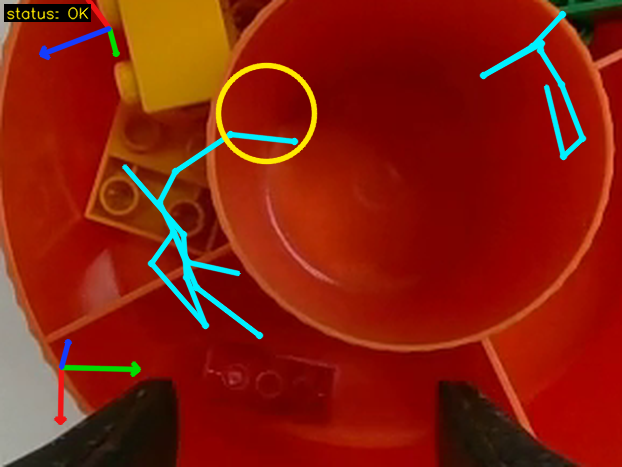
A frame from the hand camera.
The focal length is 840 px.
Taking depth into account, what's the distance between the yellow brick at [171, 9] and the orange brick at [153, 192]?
Best guess: 5.1 centimeters.
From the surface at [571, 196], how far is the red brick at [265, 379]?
Straight line: 10.2 centimeters.
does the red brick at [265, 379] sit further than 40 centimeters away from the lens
nope
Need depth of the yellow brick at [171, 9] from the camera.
The yellow brick at [171, 9] sits about 16.5 centimeters away.
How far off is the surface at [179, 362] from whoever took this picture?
Its depth is about 19.2 centimeters.
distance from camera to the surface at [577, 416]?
18.6 centimeters or so.
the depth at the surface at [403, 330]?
Depth: 14.0 centimeters.
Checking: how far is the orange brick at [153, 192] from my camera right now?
The orange brick at [153, 192] sits about 20.3 centimeters away.
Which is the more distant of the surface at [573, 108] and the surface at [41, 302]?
The surface at [41, 302] is deeper.
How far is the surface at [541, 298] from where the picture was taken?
It's roughly 12.8 centimeters from the lens.
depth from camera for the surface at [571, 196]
It's roughly 13.7 centimeters from the lens.
